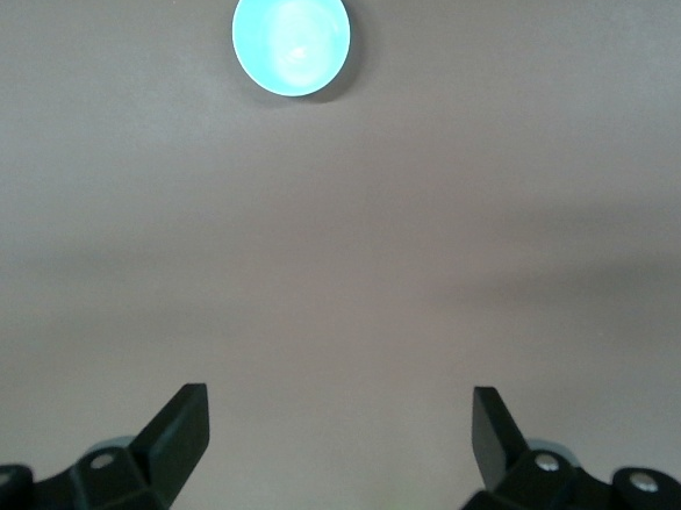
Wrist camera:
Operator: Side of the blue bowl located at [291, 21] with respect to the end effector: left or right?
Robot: left
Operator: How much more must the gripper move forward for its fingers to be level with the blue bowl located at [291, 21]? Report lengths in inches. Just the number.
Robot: 13.6
